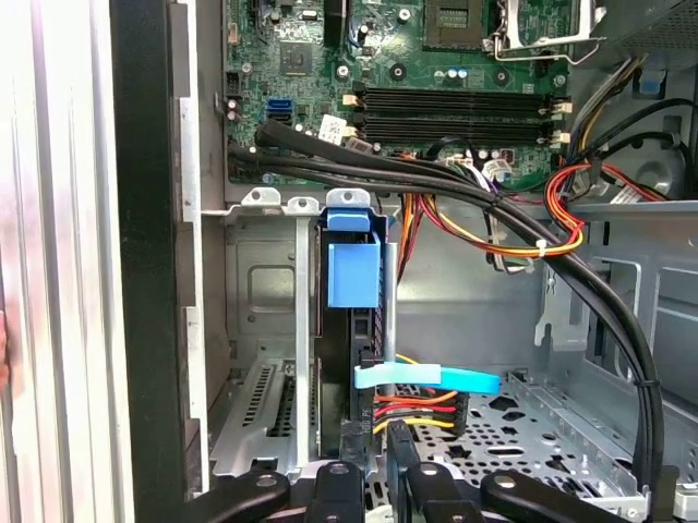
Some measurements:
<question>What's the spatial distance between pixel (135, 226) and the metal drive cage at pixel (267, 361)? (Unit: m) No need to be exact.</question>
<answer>~0.20 metres</answer>
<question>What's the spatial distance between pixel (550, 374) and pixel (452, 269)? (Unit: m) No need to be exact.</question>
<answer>~0.11 metres</answer>
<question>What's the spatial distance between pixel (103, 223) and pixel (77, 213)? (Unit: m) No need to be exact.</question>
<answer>~0.02 metres</answer>
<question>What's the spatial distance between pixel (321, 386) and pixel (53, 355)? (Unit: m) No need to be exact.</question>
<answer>~0.26 metres</answer>
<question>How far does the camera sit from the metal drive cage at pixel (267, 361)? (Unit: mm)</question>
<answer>~327 millimetres</answer>
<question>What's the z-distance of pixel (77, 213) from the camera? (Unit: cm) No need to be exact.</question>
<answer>~32 centimetres</answer>
